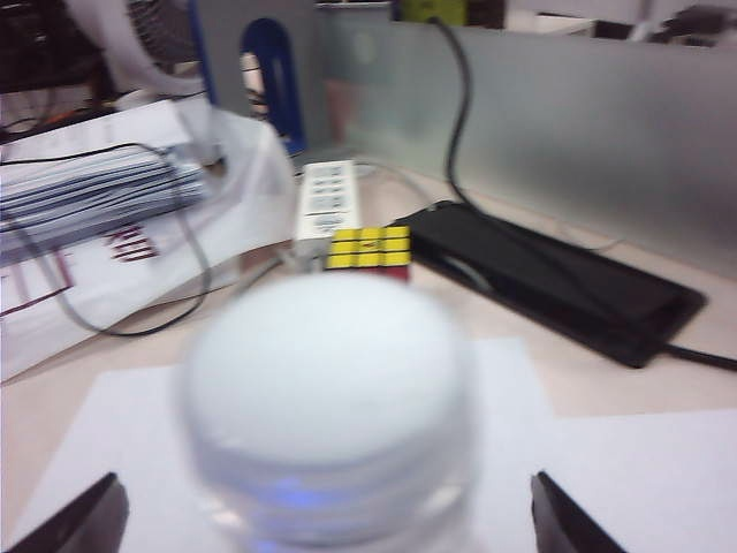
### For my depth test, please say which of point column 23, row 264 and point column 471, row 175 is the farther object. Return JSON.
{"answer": "point column 471, row 175"}

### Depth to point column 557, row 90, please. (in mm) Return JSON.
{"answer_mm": 460}

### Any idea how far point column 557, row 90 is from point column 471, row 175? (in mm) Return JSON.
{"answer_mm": 142}

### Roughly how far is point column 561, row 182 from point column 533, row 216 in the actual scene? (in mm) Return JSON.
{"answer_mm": 44}

